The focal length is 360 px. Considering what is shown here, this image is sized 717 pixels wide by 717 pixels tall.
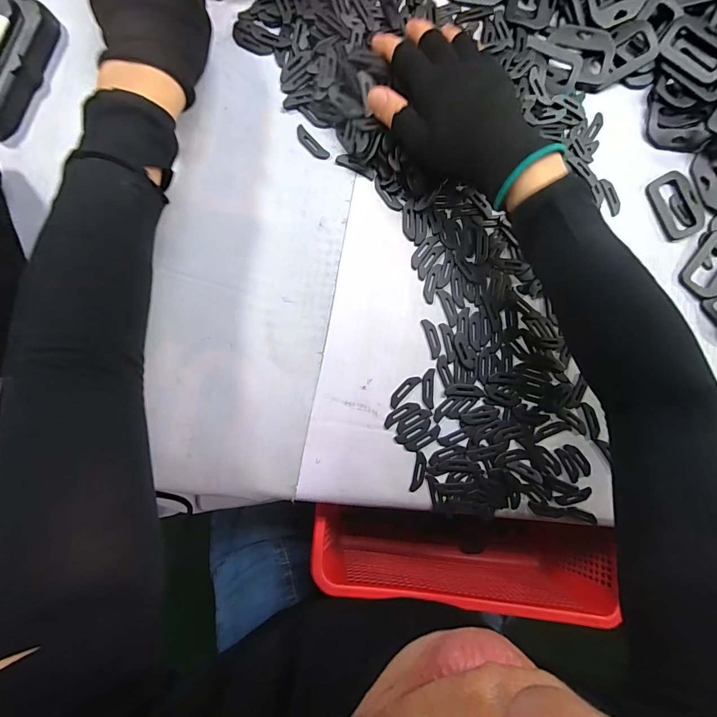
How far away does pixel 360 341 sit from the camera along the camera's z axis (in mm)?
318

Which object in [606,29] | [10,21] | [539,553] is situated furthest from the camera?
[539,553]

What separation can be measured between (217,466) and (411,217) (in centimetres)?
27.0

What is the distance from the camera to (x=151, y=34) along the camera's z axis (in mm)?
241

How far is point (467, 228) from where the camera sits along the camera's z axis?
1.075ft

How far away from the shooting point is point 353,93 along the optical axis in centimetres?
29.6

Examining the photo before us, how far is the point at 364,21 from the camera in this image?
30.9cm

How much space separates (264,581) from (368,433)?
0.26 meters

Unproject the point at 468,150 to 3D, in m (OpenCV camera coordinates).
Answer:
(0.089, -0.168, 0.295)

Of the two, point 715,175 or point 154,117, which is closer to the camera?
point 154,117

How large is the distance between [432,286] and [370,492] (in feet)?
0.62

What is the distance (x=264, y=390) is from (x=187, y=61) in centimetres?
24.5

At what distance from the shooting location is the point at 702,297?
0.34 m

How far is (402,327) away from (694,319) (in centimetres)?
28.5

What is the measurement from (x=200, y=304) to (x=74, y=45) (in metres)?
0.24

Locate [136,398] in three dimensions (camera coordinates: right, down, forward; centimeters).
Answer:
(-15.0, 2.7, 24.7)

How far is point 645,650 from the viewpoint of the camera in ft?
0.65

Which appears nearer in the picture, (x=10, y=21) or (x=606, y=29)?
(x=10, y=21)

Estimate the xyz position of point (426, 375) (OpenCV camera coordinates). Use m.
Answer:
(0.061, 0.015, 0.322)

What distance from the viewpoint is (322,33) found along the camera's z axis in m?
0.30

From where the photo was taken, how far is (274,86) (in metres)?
0.31

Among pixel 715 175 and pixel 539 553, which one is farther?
pixel 539 553

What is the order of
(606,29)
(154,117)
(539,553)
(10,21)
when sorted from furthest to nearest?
(539,553) → (606,29) → (10,21) → (154,117)
